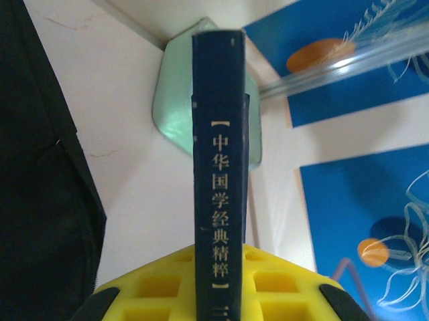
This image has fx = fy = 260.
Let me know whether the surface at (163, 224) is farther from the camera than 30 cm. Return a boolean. true
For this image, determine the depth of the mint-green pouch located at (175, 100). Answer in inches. 16.3
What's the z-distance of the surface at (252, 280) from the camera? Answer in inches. 2.7
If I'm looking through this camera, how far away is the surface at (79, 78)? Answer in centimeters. 33.4
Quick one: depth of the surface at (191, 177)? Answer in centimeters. 49.7
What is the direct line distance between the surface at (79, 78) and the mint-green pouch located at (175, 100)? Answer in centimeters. 13.7
